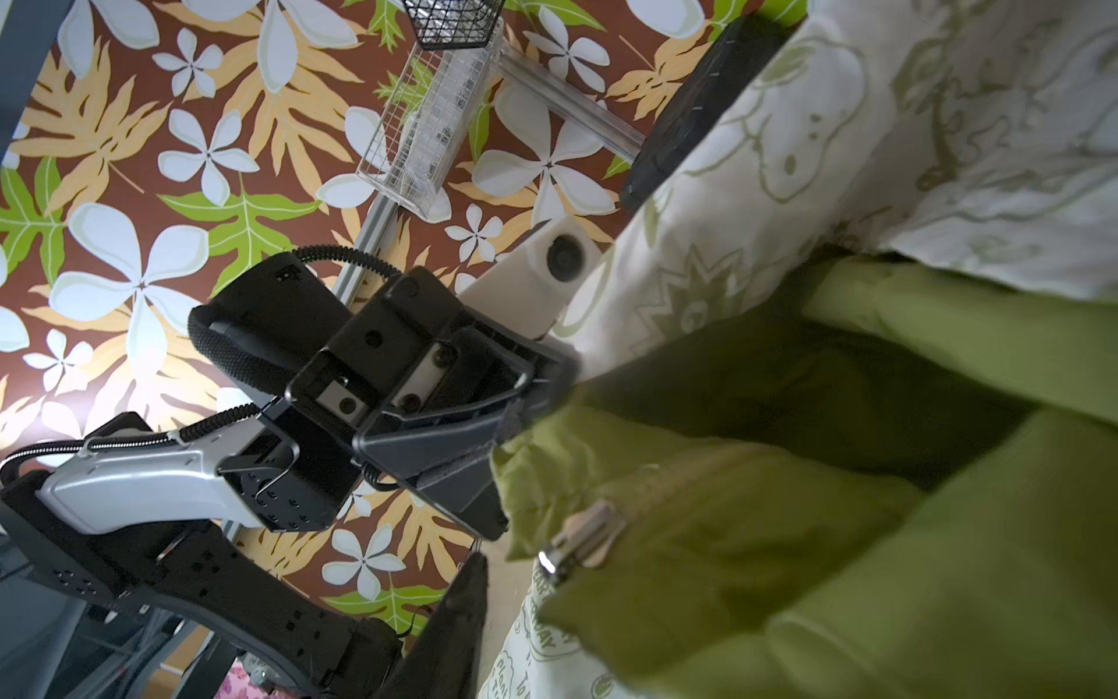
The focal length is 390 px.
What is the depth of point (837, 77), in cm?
9.1
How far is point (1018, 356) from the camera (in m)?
0.070
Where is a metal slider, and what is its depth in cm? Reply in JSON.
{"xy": [580, 544], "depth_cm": 8.0}
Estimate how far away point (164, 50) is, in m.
0.627
